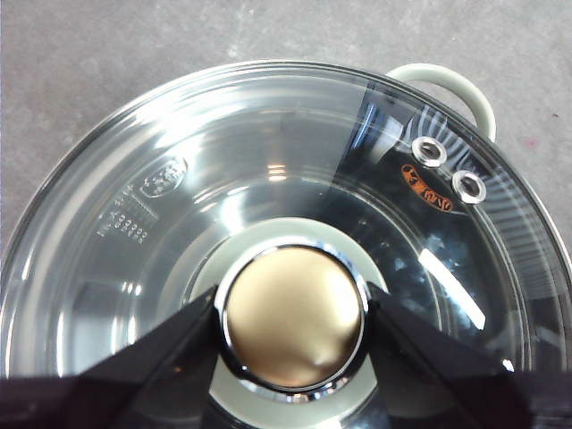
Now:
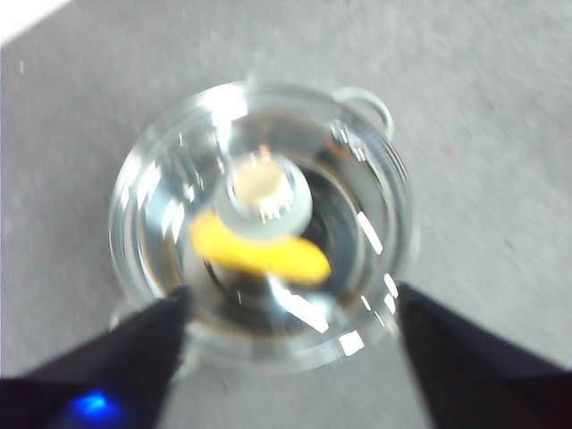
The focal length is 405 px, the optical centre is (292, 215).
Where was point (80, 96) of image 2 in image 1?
out of view
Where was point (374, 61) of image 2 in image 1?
[410, 15]
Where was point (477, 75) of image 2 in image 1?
[557, 30]
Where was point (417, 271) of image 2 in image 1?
hidden
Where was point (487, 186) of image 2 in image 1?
out of view
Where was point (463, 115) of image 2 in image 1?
[545, 90]
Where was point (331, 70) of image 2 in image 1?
[349, 32]
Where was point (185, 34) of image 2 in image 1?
out of view
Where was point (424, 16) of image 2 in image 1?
out of view
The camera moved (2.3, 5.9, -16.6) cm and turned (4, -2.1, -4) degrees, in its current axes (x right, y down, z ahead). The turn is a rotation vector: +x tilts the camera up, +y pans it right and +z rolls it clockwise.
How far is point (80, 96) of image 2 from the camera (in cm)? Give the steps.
Same point in image 1: out of view, so can't triangulate
Depth ≈ 52.2 cm
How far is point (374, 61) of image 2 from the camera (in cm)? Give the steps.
Same point in image 1: (410, 15)
Lens distortion: small
Corrected for the turn = (410, 15) rotated by (-4, 2.1, 4) degrees = (435, 56)
Disparity in x = 435 - 374 = 61 px
Pixels from centre = 435 - 292 = 143 px
Depth = (focal length * move right - pixels from centre * move ahead) / disparity = (405 * 2.3 - 143 * (-16.6)) / 61 = (931.5 - (-2373.8)) / 61 = 3305.3 / 61 = 54.2 cm
